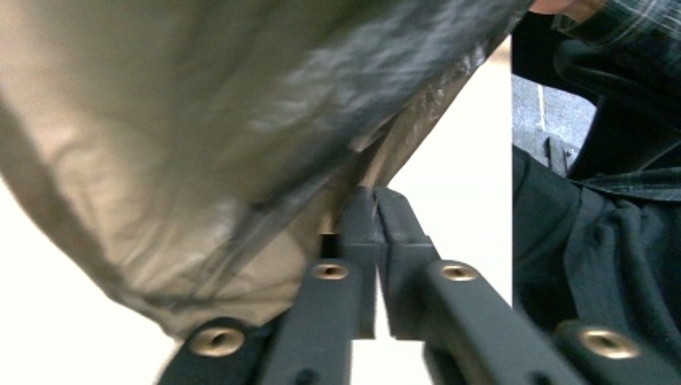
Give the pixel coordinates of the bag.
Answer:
(199, 121)

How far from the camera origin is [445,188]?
22.8cm

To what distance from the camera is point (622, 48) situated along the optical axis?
0.358 metres

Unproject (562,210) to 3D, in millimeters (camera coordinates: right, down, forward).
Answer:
(227, 19, 350)

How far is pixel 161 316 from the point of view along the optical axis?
0.460ft

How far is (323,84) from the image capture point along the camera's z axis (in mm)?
133

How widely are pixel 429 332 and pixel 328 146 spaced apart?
3.25 inches

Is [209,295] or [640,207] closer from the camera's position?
[209,295]

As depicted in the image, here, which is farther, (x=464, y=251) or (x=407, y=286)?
(x=464, y=251)

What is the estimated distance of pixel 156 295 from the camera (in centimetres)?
14.3

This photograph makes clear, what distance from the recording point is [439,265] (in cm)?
7.2

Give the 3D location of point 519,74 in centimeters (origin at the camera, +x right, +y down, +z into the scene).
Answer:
(67.1, -43.6, 128.3)

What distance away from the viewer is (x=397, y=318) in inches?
3.06

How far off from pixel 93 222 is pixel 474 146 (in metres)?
0.243

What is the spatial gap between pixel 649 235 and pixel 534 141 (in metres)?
1.250

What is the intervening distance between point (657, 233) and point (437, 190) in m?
0.236

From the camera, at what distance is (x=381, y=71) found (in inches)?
5.02

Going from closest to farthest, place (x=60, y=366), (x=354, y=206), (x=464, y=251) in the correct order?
(x=354, y=206) → (x=60, y=366) → (x=464, y=251)
